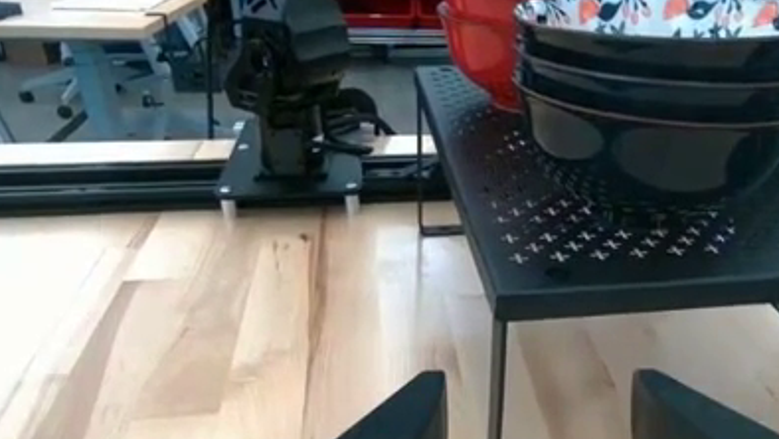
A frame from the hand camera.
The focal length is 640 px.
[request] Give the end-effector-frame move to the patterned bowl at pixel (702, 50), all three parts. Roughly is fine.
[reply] Right by 6 centimetres, then up by 6 centimetres, then forward by 11 centimetres
